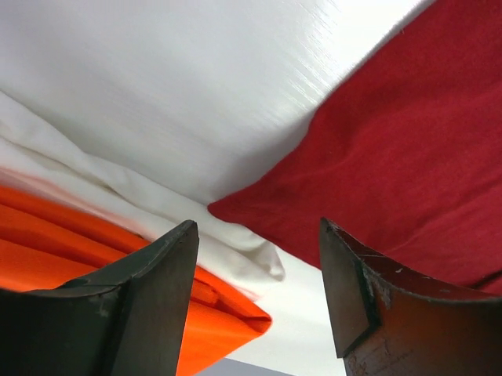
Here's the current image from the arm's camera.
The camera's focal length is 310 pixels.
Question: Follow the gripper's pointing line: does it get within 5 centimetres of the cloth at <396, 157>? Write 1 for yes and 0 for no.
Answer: 0

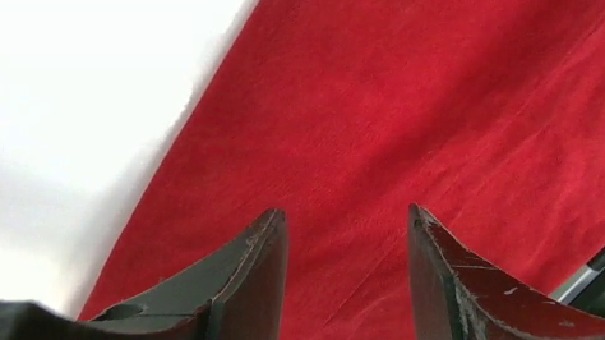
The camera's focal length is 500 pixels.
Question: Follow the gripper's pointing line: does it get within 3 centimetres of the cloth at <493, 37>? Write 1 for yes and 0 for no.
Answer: 0

